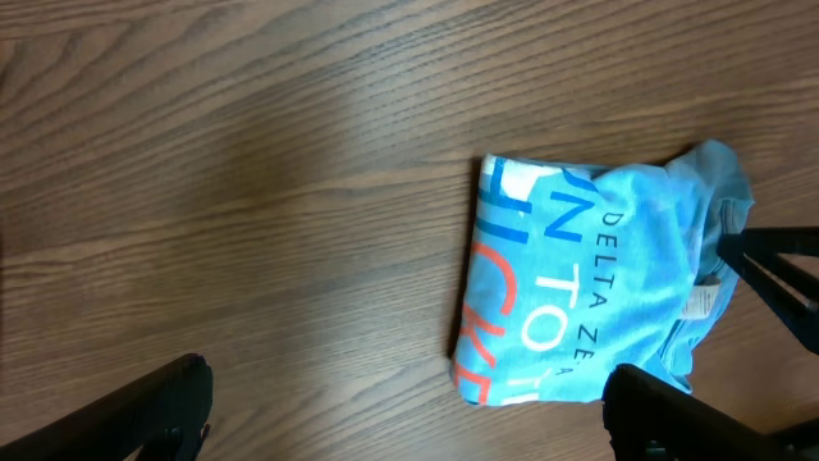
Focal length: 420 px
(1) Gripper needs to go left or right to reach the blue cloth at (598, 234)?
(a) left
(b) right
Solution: b
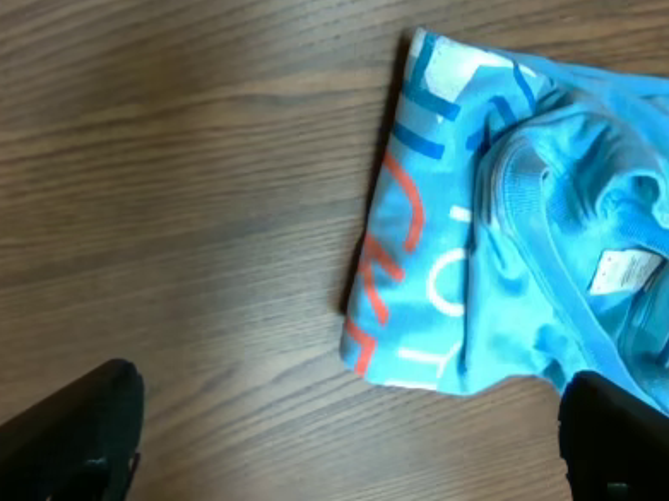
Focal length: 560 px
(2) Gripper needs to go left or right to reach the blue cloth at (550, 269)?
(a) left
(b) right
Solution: b
